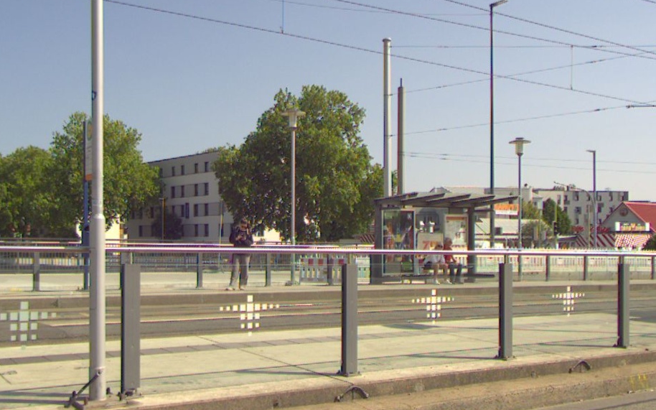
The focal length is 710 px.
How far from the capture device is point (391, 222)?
20832 millimetres

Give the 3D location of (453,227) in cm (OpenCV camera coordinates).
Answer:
(378, 70, 2257)

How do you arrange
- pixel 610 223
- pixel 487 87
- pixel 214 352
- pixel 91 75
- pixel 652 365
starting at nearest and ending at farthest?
pixel 91 75
pixel 214 352
pixel 652 365
pixel 487 87
pixel 610 223

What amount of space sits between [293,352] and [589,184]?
5511 centimetres

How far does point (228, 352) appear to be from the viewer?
6.36 meters

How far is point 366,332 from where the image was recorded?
8.11 meters

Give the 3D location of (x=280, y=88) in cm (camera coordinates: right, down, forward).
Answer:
(-551, -1245, 7920)

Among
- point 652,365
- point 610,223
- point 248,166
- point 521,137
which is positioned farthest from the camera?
point 610,223

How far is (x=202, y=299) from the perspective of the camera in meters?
13.7

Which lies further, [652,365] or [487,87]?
[487,87]

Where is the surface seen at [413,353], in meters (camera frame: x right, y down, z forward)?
(0.79, 1.35, 6.85)

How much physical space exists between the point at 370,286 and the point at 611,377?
32.6 feet

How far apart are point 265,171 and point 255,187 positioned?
2.00 meters

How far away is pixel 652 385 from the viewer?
7.57 metres

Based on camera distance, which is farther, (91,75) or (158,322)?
(158,322)

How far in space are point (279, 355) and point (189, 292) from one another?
7908 millimetres

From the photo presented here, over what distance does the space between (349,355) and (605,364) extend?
10.1 ft

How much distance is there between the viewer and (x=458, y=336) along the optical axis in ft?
27.0

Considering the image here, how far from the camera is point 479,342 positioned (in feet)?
25.8

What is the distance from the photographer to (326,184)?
7363 centimetres

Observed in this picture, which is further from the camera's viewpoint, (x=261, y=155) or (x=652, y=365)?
(x=261, y=155)

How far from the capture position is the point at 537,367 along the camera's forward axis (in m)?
7.19

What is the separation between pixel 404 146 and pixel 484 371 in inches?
1447
